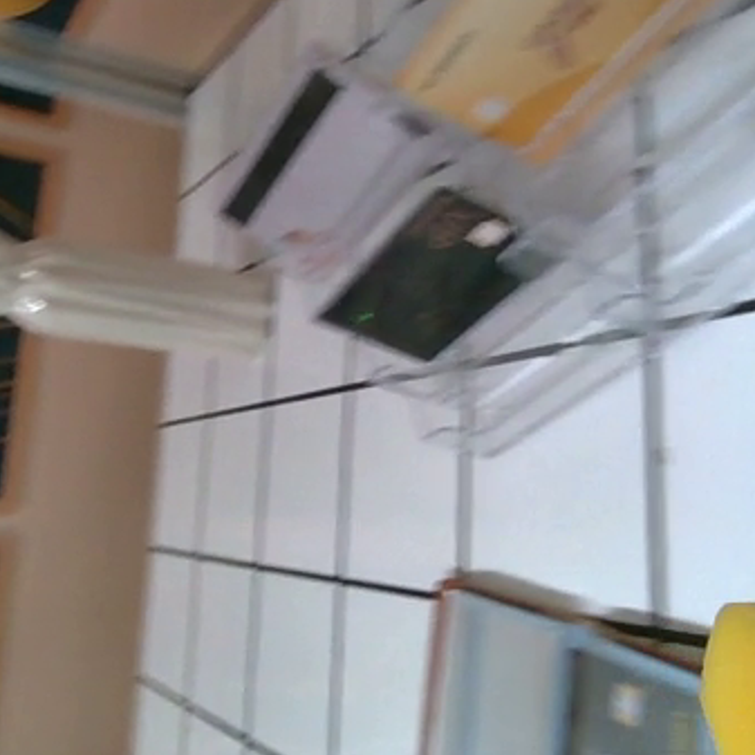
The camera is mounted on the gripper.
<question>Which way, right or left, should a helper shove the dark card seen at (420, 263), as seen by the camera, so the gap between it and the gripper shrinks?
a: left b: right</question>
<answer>a</answer>
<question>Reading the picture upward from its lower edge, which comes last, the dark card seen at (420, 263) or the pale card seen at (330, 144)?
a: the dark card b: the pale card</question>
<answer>b</answer>
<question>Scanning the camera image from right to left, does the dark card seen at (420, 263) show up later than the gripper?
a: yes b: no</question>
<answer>b</answer>
